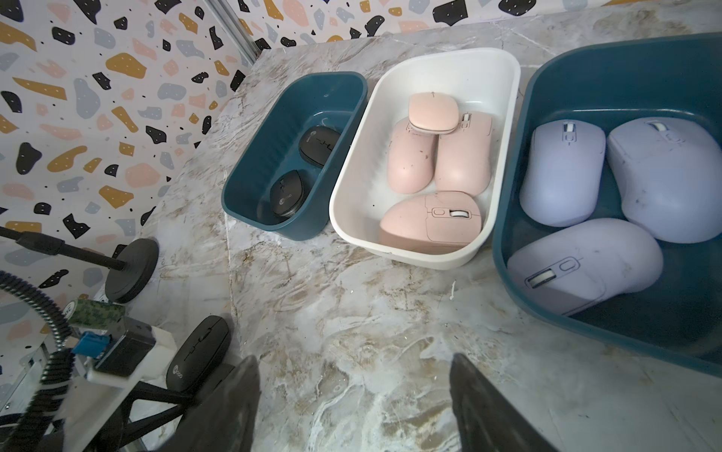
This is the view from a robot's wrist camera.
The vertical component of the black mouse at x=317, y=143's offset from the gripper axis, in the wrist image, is 0.020 m up.
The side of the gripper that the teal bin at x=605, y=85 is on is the right.
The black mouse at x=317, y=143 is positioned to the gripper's left.
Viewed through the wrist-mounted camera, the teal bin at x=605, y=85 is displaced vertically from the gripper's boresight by 0.091 m up.
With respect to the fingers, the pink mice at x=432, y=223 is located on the right.
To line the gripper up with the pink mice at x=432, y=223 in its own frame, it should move 0.075 m right and 0.023 m down.
